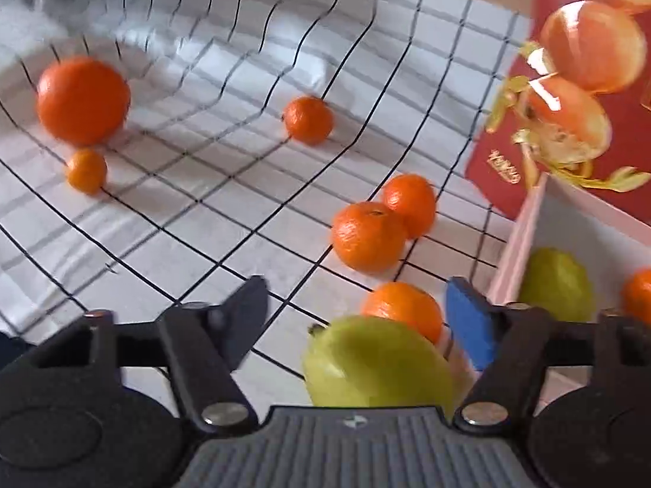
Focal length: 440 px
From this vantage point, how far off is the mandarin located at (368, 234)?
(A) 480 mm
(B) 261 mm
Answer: B
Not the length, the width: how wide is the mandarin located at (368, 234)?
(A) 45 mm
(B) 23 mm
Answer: A
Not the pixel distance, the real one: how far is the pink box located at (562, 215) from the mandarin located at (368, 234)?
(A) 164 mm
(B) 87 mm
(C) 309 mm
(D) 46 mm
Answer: A
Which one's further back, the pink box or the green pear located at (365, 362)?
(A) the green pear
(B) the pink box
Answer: B
